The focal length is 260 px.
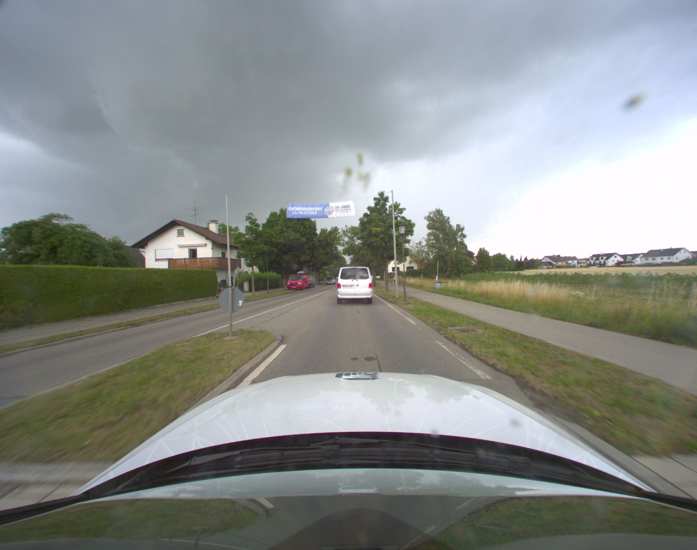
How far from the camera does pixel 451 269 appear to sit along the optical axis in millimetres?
63652

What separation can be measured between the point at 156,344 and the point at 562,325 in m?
10.7

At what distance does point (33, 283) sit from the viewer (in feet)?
28.8

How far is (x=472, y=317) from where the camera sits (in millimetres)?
8787

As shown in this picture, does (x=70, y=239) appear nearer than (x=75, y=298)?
No

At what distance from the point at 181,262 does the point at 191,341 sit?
92.8 feet

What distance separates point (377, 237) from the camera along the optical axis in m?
20.9

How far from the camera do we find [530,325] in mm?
7487

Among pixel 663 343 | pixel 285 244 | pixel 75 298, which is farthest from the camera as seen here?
pixel 285 244

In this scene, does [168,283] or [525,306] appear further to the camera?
[168,283]

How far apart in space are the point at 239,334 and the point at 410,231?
55.9 ft

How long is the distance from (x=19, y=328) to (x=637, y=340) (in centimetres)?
1763

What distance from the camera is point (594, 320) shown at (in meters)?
7.66

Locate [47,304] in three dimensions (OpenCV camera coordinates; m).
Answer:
(-10.90, 1.08, 9.28)

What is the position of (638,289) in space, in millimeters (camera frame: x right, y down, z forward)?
(21460, 1199, 19619)

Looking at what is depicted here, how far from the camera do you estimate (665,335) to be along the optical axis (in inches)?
237

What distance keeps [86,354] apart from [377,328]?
6.66m

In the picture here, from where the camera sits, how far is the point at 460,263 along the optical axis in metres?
63.0

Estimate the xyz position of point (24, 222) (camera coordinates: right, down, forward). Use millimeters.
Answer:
(-18207, -2792, 14438)

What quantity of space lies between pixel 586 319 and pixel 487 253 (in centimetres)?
6165

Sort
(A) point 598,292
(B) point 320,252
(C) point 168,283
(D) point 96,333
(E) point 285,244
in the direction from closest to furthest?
(D) point 96,333
(C) point 168,283
(A) point 598,292
(E) point 285,244
(B) point 320,252

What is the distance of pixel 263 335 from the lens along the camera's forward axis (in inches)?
240

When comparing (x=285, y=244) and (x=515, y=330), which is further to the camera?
(x=285, y=244)
